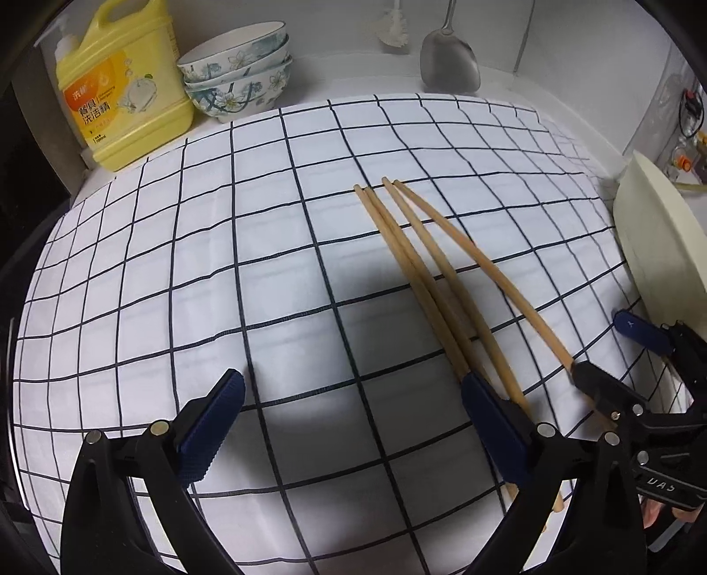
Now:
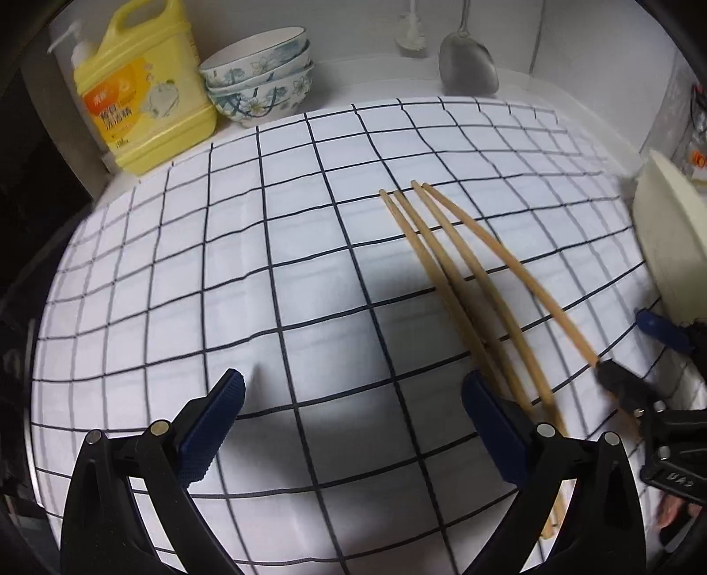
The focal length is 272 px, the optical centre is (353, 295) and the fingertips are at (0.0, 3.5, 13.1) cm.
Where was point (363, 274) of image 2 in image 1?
[328, 273]
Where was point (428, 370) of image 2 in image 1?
[395, 370]
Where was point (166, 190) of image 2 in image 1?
[140, 187]
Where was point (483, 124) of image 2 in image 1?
[461, 122]
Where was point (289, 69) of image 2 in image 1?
[266, 64]
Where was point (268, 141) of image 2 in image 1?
[242, 137]
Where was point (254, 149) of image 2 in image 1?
[227, 145]
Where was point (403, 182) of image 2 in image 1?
[374, 179]
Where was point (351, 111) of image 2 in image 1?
[326, 107]
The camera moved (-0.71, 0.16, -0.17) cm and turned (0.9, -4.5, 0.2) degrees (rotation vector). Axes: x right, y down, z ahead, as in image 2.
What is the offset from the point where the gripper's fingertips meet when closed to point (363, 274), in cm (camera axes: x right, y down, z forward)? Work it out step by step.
In image 1: (328, 273)
Lens distortion: small
Corrected for the turn = (328, 273) rotated by (-0.9, 4.5, -0.2) degrees = (349, 277)
Parallax in x = 349 − 363 = -14 px
Pixels from centre = 349 − 353 = -4 px
Depth = (focal length × move right − pixels from centre × move ahead) ÷ parallax = (272 × (-0.71) − (-4) × (-0.17)) ÷ (-14) = (-193.12 − 0.68) ÷ (-14) = -193.8 ÷ (-14) = 13.8 cm
Right of the camera = (x − centre x) × depth ÷ focal length = (363 − 353) × 13.8 ÷ 272 = 0.5 cm
Down from the camera = (y − centre y) × depth ÷ focal length = (274 − 295) × 13.8 ÷ 272 = -1.1 cm
Offset = (right, down, depth) − fingertips = (0.5, -1.1, 13.8) − (0.0, 3.5, 13.1) = (0.5, -4.6, 0.7) cm
Between the fingers? no
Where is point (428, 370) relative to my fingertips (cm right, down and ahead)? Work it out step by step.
In image 1: (395, 370)
Lens distortion: too large to triangulate
Depth ≈ 12.1 cm
Right of the camera ≈ 3.5 cm
Down from the camera ≈ 3.5 cm
Offset = (right, down, depth) − fingertips = (3.5, 3.5, 12.1) − (0.0, 3.5, 13.1) = (3.5, 0.0, -1.0) cm
Between the fingers? maybe
